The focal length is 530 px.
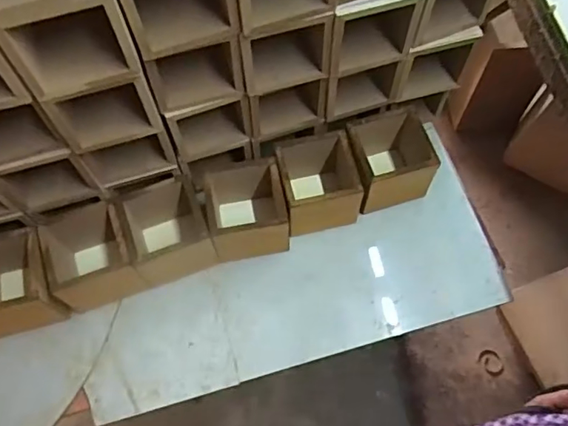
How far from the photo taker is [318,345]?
640 millimetres

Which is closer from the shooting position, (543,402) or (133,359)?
(133,359)

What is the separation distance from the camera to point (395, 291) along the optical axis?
0.666 metres

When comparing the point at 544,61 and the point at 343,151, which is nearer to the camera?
the point at 544,61

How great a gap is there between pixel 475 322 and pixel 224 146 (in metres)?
0.770

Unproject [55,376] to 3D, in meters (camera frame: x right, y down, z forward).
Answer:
(-0.267, 0.192, 0.621)

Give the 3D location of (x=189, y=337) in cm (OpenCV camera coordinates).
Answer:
(-11.4, 15.1, 64.0)

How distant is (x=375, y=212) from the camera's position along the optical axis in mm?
705

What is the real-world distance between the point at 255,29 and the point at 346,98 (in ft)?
0.721

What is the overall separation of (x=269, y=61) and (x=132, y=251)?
0.255 m

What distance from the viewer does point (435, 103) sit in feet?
2.443

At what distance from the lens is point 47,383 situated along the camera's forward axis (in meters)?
0.617

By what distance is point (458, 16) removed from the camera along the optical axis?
0.583 metres

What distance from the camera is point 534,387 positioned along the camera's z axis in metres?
1.070

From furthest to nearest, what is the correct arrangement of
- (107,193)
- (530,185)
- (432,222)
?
(530,185) → (432,222) → (107,193)

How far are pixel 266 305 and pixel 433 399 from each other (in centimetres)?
61.4

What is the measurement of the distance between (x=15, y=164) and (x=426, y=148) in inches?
17.96

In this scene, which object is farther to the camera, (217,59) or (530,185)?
(530,185)

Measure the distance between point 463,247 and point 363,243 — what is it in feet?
0.437

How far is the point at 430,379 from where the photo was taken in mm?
1109

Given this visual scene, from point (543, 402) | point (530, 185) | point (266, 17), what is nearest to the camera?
point (266, 17)

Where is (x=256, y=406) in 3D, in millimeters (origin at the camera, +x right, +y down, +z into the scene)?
(-55, 392, 1065)

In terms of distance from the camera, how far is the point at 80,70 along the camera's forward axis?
0.463m
